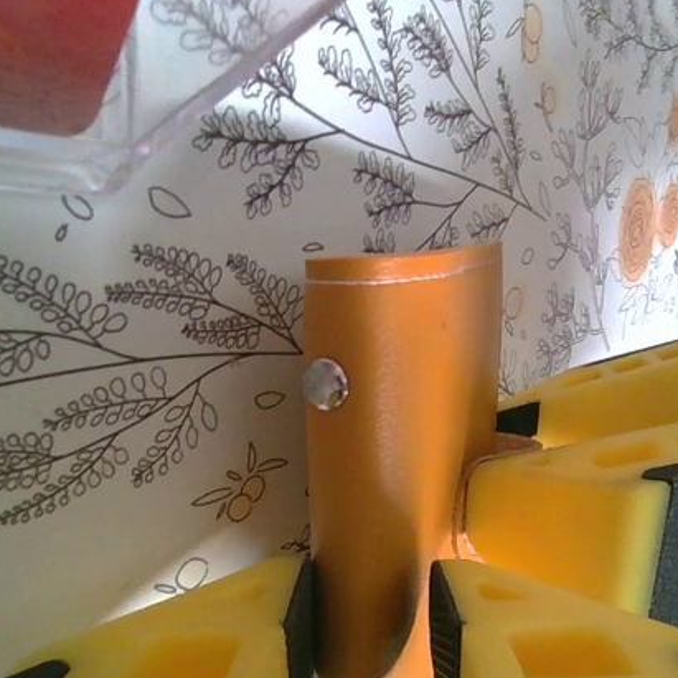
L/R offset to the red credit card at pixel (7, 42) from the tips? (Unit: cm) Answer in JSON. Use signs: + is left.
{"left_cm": 3.4}
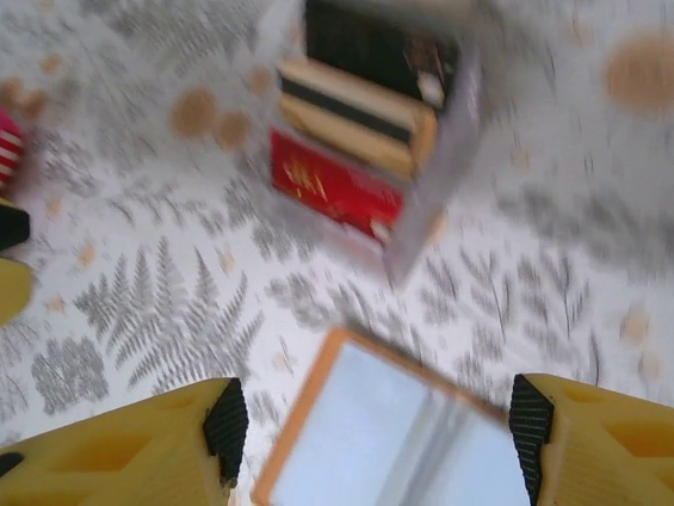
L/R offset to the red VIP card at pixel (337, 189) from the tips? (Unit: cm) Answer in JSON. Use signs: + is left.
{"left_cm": 1.9}
